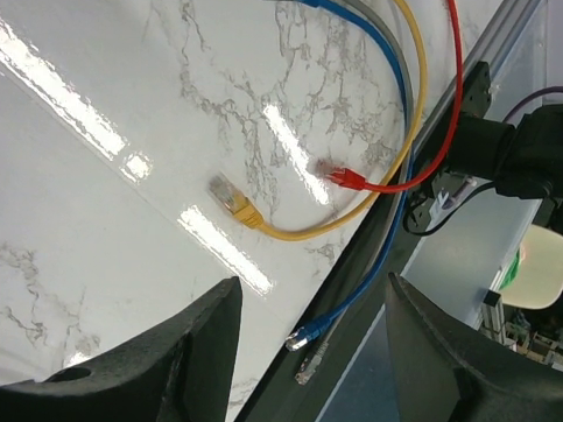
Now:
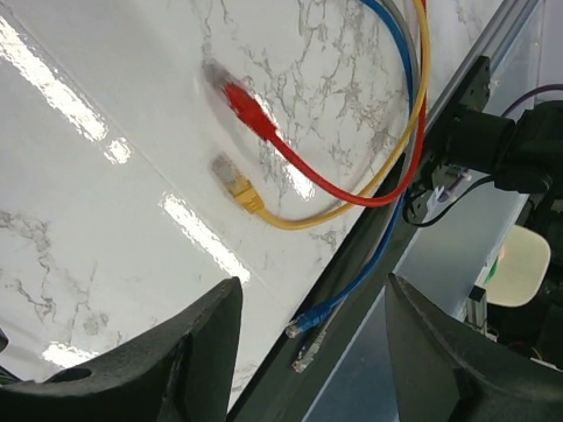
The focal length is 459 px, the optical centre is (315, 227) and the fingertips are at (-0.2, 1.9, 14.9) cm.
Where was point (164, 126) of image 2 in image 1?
[147, 152]
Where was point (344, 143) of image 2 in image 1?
[336, 158]
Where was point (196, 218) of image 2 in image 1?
[189, 237]
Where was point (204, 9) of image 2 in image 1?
[180, 40]
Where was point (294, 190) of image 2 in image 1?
[285, 206]
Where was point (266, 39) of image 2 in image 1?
[246, 62]
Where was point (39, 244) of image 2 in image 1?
[26, 272]
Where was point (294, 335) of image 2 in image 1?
[294, 348]
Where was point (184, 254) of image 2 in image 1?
[176, 273]
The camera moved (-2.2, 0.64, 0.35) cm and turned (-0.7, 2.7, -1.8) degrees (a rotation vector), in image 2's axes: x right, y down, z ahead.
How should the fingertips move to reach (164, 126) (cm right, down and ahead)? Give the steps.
Match in image 1: (147, 152)
Lens distortion: small
Corrected for the turn = (147, 152) rotated by (0.7, -2.7, 1.8) degrees = (124, 139)
Disparity in x = 124 - 164 = -40 px
Pixels from centre = 124 - 315 = -191 px
Depth = (focal length * move right - pixels from centre * move ahead) / disparity = (459 * (-2.2) - (-191) * 0.35) / (-40) = (-1009.8 - (-66.85)) / (-40) = -942.95 / (-40) = 23.6 cm
Right of the camera = (x - centre x) * depth / focal length = (164 - 315) * 23.6 / 459 = -7.8 cm
Down from the camera = (y - centre y) * depth / focal length = (126 - 227) * 23.6 / 459 = -5.2 cm
Offset = (right, down, depth) - fingertips = (-7.8, -5.2, 23.6) - (-0.2, 1.9, 14.9) = (-7.6, -7.1, 8.7) cm
If I closed now, would that point be between the fingertips? no
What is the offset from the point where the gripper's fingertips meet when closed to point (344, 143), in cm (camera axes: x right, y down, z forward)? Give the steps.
Match in image 1: (336, 158)
Lens distortion: small
Corrected for the turn = (336, 158) rotated by (0.7, -2.7, 1.8) degrees = (317, 153)
Disparity in x = 317 - 344 = -27 px
Pixels from centre = 317 - 315 = 2 px
Depth = (focal length * move right - pixels from centre * move ahead) / disparity = (459 * (-2.2) - 2 * 0.35) / (-27) = (-1009.8 - 0.7) / (-27) = -1010.5 / (-27) = 37.4 cm
Right of the camera = (x - centre x) * depth / focal length = (344 - 315) * 37.4 / 459 = 2.4 cm
Down from the camera = (y - centre y) * depth / focal length = (143 - 227) * 37.4 / 459 = -6.8 cm
Offset = (right, down, depth) - fingertips = (2.4, -6.8, 37.4) - (-0.2, 1.9, 14.9) = (2.6, -8.7, 22.5) cm
If I closed now, would that point be between the fingertips? no
